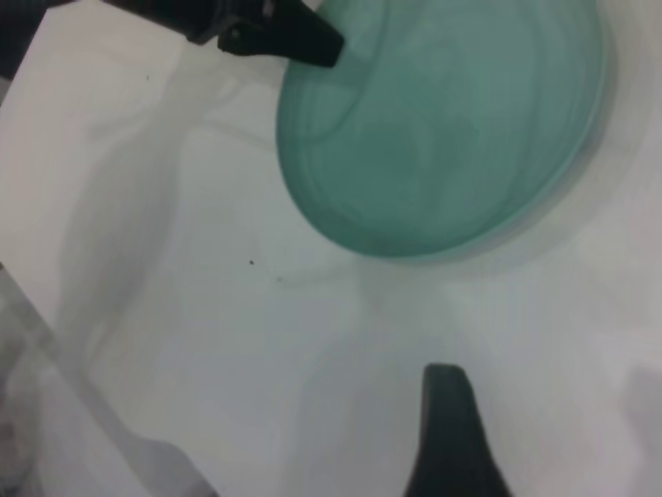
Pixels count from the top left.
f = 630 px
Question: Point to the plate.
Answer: 445,136

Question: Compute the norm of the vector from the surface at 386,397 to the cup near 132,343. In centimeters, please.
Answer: I can't spot any cup.

